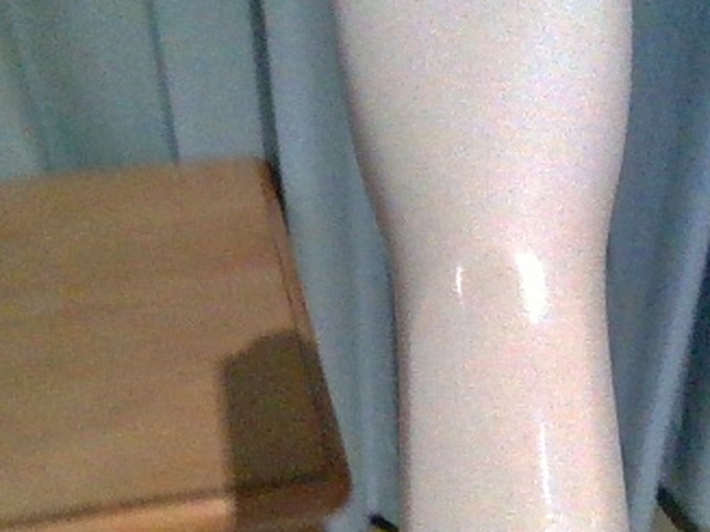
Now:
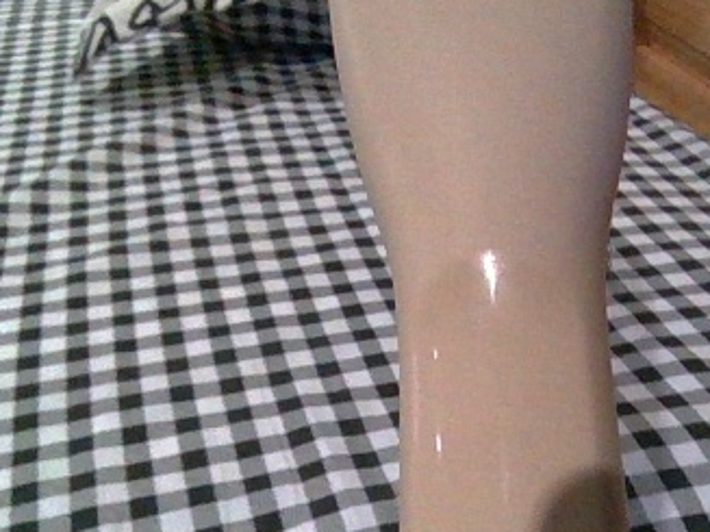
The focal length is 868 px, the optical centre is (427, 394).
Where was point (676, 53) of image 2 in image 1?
hidden
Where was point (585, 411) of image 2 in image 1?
moved
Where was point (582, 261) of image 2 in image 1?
moved
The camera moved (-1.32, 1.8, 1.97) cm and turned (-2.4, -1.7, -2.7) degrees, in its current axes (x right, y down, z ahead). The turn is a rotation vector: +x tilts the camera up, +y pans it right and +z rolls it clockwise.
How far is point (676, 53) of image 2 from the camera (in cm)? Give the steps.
In image 1: hidden, so can't triangulate
Estimated depth ≈ 64.0 cm
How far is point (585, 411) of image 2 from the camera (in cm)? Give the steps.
In image 1: it moved, so can't triangulate
Estimated depth ≈ 8.4 cm
